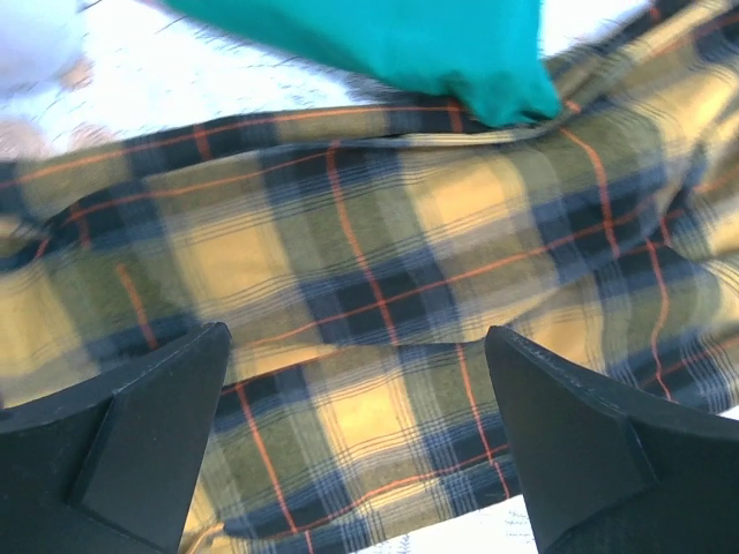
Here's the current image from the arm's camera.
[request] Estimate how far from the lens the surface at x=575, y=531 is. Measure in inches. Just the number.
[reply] 3.5
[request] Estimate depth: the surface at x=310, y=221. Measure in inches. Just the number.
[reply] 10.1
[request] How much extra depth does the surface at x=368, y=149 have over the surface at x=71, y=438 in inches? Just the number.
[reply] 7.3
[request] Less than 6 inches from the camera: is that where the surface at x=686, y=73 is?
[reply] nope
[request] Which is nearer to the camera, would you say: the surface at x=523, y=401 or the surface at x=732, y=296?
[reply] surface at x=523, y=401
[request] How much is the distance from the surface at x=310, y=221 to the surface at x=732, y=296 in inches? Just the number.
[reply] 10.9
